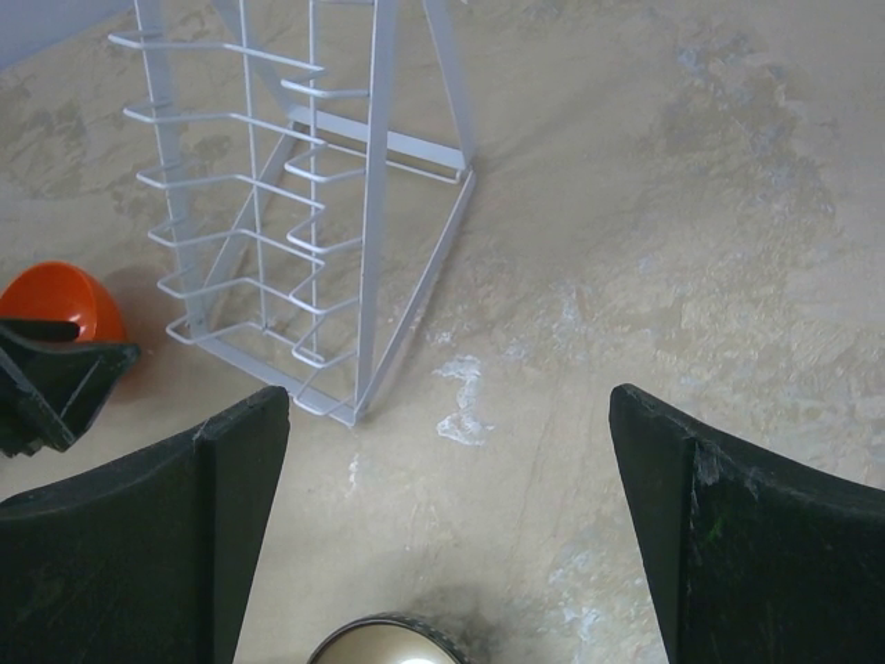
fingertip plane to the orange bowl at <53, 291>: 21.8 centimetres
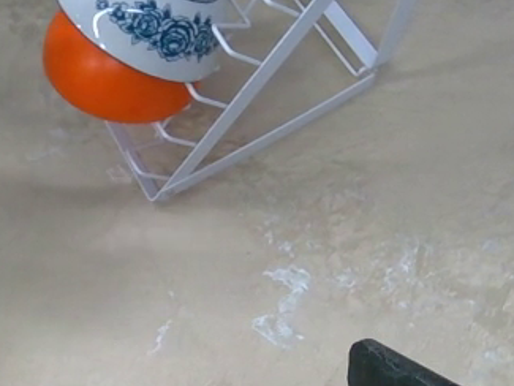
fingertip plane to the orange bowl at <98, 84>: 26.1 centimetres
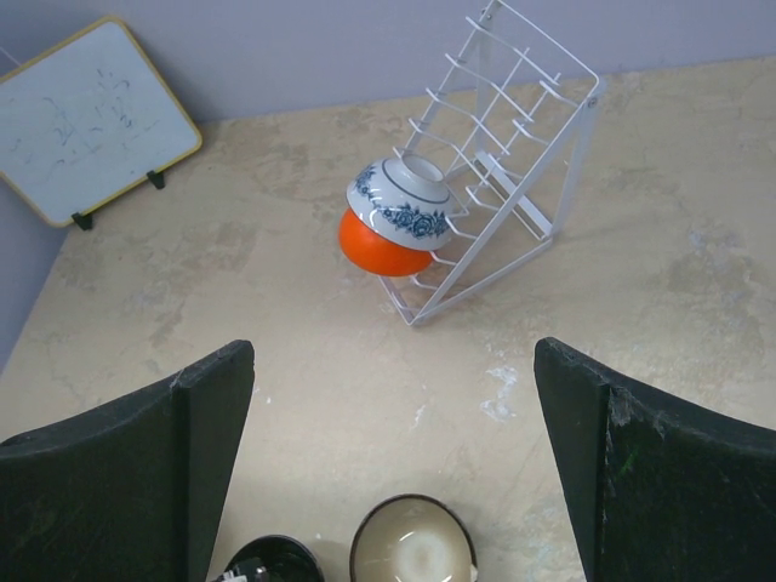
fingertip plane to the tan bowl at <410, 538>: 2.3 centimetres
